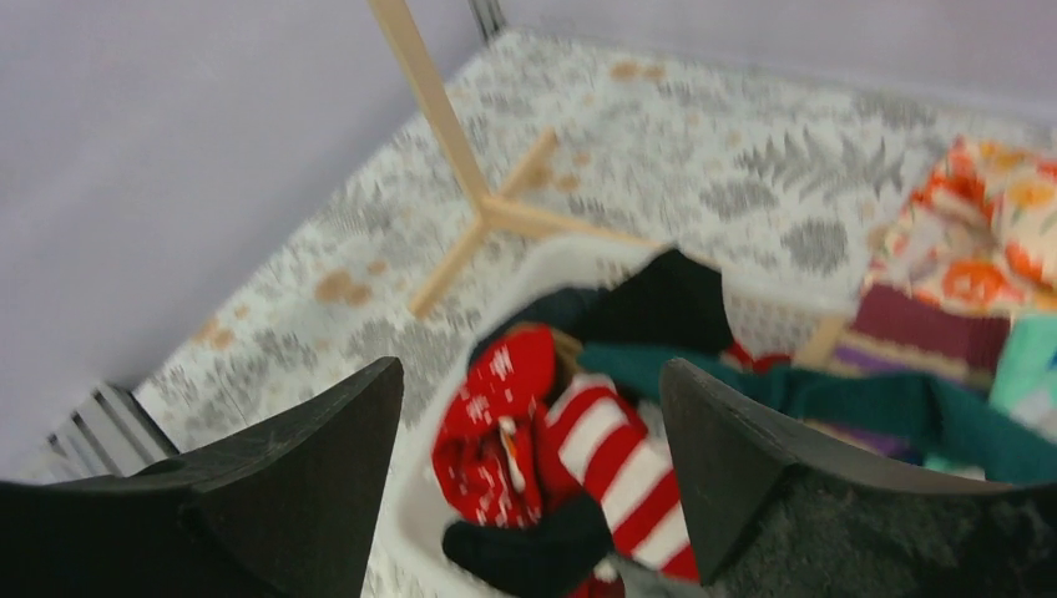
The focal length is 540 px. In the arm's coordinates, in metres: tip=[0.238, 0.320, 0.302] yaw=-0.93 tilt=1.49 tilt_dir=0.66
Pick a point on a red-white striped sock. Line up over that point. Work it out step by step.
Red-white striped sock: pixel (611, 461)
Where the gripper would land: (605, 498)
Error right in the picture ≈ 0.006 m
Error up in the picture ≈ 0.013 m
Picture right, in the arm's axes = (cos(yaw), sin(yaw)) = (cos(-0.93), sin(-0.93)) = (0.598, -0.802)
Picture up, in the arm's axes = (-sin(yaw), cos(yaw)) = (0.802, 0.598)
Move = error right × picture right + error up × picture up = 0.006 × (0.598, -0.802) + 0.013 × (0.802, 0.598) = (0.014, 0.003) m
New position = tip + move = (0.238, 0.320) + (0.014, 0.003) = (0.252, 0.323) m
Length of the move = √(0.014² + 0.003²) = 0.014 m
Lined up before the move (within 0.02 m)? 0.014 < 0.02, so yes
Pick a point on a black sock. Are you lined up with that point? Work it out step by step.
Black sock: pixel (661, 305)
Where the gripper would land: (605, 498)
Error right in the picture ≈ 0.040 m
Error up in the picture ≈ 0.136 m
Picture right, in the arm's axes = (cos(yaw), sin(yaw)) = (cos(-0.93), sin(-0.93)) = (0.598, -0.802)
Picture up, in the arm's axes = (-sin(yaw), cos(yaw)) = (0.802, 0.598)
Move = error right × picture right + error up × picture up = 0.040 × (0.598, -0.802) + 0.136 × (0.802, 0.598) = (0.133, 0.049) m
New position = tip + move = (0.238, 0.320) + (0.133, 0.049) = (0.371, 0.369) m
Length of the move = √(0.133² + 0.049²) = 0.142 m
Lined up (within 0.02 m)? 0.142 ≥ 0.02, so no
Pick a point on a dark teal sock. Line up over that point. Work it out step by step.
Dark teal sock: pixel (798, 399)
Where the gripper would land: (605, 498)
Error right in the picture ≈ 0.100 m
Error up in the picture ≈ 0.047 m
Picture right, in the arm's axes = (cos(yaw), sin(yaw)) = (cos(-0.93), sin(-0.93)) = (0.598, -0.802)
Picture up, in the arm's axes = (-sin(yaw), cos(yaw)) = (0.802, 0.598)
Move = error right × picture right + error up × picture up = 0.100 × (0.598, -0.802) + 0.047 × (0.802, 0.598) = (0.097, -0.052) m
New position = tip + move = (0.238, 0.320) + (0.097, -0.052) = (0.335, 0.268) m
Length of the move = √(0.097² + (-0.052)²) = 0.110 m
Lined up before the move (within 0.02 m)? 0.110 ≥ 0.02, so no
